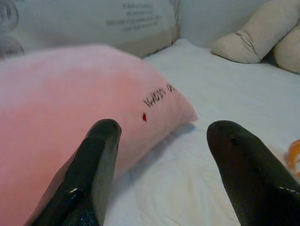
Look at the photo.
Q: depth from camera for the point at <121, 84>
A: 248 mm.
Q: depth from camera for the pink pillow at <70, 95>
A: 211 mm.
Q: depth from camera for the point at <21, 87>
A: 197 mm.
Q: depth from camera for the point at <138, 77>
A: 273 mm.
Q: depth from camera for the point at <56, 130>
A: 178 mm.
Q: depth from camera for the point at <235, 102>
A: 506 mm.
